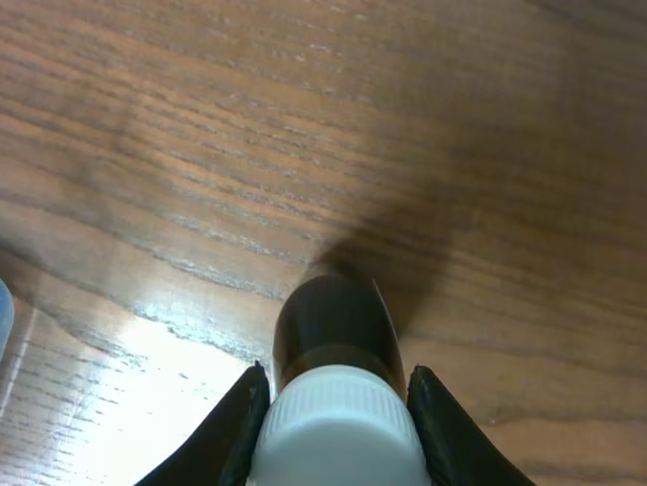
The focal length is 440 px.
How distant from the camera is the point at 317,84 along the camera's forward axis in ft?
0.570

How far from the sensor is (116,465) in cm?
18.6

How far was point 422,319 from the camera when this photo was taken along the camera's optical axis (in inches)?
6.99

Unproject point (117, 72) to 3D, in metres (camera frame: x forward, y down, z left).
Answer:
(0.176, -0.068, 0.082)

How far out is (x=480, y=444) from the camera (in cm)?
6.1

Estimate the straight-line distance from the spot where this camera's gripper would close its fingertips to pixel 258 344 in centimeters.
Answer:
9.1

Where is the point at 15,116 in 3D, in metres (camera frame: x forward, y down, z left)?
(0.179, -0.051, 0.124)

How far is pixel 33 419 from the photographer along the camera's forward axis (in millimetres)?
185

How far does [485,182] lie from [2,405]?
0.220 metres

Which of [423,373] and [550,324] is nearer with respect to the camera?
[423,373]

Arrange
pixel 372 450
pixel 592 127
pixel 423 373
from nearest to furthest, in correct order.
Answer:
pixel 372 450 < pixel 423 373 < pixel 592 127

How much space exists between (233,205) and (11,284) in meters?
0.097

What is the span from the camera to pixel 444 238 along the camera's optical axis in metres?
0.175

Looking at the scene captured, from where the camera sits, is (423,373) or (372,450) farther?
(423,373)

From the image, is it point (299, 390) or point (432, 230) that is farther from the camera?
point (432, 230)

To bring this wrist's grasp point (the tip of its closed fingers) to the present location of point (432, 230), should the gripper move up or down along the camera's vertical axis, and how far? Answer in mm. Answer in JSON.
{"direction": "up", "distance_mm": 40}

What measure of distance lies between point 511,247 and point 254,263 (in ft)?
0.343

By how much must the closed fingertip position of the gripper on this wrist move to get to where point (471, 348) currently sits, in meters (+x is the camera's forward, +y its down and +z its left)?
(0.083, 0.009, -0.057)

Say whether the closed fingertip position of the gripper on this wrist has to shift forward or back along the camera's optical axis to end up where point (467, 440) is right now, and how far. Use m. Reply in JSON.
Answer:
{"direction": "back", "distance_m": 0.031}

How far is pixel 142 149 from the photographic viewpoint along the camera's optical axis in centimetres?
17.8

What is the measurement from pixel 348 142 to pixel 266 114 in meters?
0.035

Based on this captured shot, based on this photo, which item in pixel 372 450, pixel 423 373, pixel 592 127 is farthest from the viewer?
pixel 592 127

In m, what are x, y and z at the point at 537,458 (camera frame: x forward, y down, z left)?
(0.179, 0.090, -0.090)

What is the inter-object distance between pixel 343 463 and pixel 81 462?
6.63 inches

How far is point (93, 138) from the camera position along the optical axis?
0.584 feet

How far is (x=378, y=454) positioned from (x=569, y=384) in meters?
0.147

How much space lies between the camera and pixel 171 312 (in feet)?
0.594
